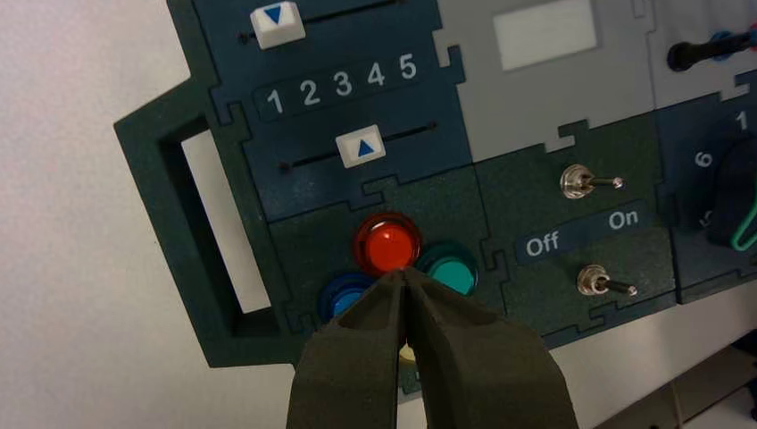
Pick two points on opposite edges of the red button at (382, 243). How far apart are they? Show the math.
Real size ≈ 3.2 cm
Edge pixels: (352, 253), (419, 231)
Apparent size = √((419 − 352)² + (253 − 231)²) = 71 px
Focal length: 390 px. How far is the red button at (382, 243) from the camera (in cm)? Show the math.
Depth = focal length × real size / apparent size = 390 × 3.2 / 71 = 17.6 cm
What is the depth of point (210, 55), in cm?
15.8
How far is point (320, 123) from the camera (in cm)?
16.8
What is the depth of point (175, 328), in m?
0.26
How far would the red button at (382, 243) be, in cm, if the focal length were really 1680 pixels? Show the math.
Depth = focal length × real size / apparent size = 1680 × 3.2 / 71 = 75.7 cm
